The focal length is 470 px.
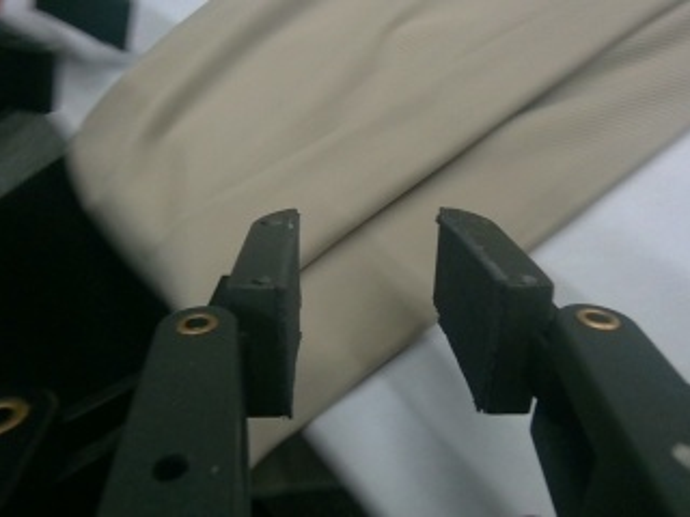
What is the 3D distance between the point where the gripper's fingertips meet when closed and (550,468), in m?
0.056

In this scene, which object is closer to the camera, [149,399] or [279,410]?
[149,399]

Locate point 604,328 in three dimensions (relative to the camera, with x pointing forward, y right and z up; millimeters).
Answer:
(68, 37, -10)

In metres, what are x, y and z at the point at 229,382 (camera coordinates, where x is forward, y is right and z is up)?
(0.060, -0.015, -0.016)

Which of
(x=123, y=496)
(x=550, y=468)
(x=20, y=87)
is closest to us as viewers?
(x=123, y=496)

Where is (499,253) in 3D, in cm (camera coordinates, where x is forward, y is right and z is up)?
(8.1, 2.6, 0.1)

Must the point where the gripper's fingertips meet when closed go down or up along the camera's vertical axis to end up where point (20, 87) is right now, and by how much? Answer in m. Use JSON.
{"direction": "up", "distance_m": 0.058}

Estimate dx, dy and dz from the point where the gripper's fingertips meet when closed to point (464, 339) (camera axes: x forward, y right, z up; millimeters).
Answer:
(-27, 15, -8)

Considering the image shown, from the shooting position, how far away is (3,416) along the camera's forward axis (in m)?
0.060

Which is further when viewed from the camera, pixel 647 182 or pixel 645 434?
pixel 647 182

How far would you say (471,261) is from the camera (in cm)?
8.2

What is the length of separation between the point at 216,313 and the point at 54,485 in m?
0.030

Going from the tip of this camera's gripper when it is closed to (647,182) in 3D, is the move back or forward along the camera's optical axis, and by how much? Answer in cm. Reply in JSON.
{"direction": "forward", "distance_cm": 4.4}

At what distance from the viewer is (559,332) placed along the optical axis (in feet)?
0.224

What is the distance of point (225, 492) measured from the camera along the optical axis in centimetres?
4.5

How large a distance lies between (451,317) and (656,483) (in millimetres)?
48

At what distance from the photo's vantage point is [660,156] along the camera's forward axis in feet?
0.526

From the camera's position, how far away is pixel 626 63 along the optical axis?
0.597 feet

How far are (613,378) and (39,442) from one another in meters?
0.071

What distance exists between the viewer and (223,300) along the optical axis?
7.7 cm

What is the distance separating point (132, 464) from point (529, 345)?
0.188 feet

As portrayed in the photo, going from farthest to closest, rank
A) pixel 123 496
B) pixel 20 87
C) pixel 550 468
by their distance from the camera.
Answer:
1. pixel 20 87
2. pixel 550 468
3. pixel 123 496

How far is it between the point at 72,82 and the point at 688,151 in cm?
28.1

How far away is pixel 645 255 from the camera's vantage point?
14.5 centimetres

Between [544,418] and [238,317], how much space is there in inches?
1.98

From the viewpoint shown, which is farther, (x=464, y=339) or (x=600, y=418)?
(x=464, y=339)

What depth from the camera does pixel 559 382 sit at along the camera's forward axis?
0.067 metres
